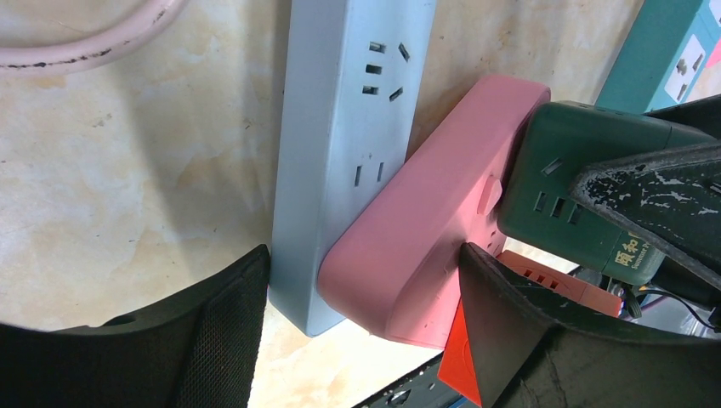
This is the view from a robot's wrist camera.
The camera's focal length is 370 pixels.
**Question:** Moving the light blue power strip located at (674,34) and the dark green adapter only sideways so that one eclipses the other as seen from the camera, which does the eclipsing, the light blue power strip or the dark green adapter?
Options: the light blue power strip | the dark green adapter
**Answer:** the dark green adapter

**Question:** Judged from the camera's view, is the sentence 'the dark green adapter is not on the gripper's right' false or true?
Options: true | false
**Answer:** false

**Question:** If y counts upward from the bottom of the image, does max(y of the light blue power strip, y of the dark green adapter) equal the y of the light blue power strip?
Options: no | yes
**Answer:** yes

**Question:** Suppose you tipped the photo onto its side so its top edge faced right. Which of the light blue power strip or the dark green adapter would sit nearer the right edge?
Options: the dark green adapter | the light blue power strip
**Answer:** the light blue power strip

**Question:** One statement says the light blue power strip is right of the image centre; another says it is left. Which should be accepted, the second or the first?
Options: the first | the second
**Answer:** the first

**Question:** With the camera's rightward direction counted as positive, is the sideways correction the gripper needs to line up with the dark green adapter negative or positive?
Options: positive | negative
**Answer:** positive

